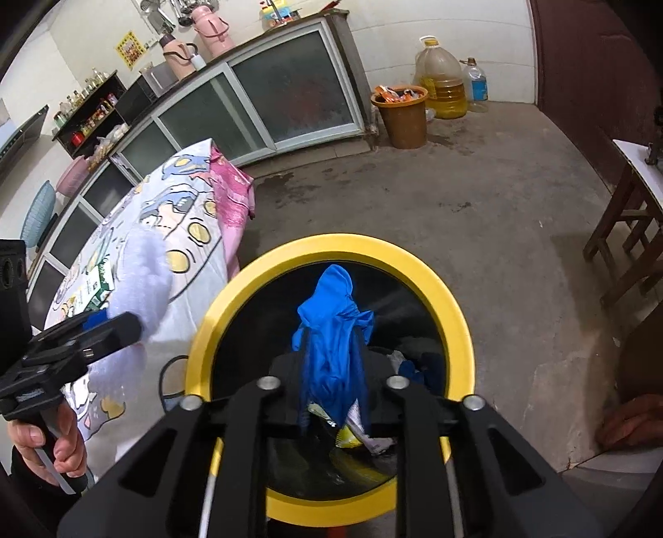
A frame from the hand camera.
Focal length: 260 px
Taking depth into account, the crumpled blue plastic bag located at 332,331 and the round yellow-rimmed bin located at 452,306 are 0.11 metres apart.
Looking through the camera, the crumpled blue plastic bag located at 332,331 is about 0.12 metres away.
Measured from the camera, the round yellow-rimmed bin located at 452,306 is 0.18 metres away.
